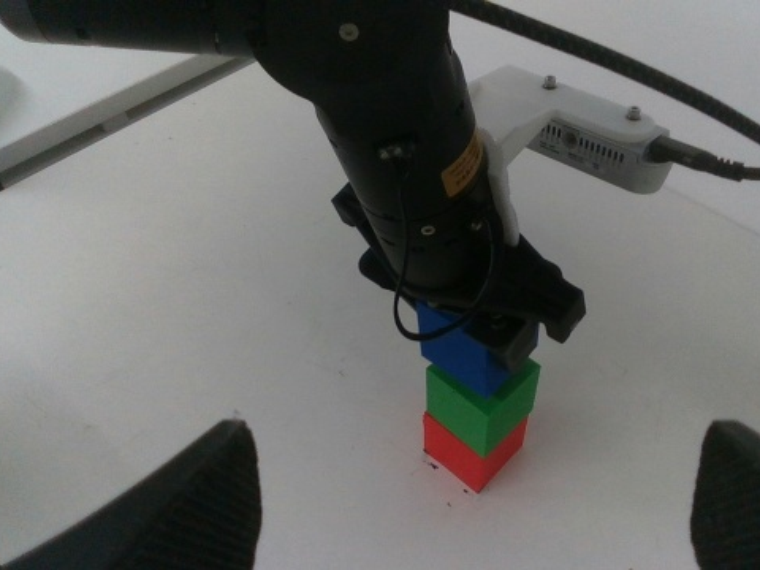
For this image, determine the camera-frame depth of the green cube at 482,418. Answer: 0.413 metres.
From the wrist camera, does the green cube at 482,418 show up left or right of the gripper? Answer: Right.
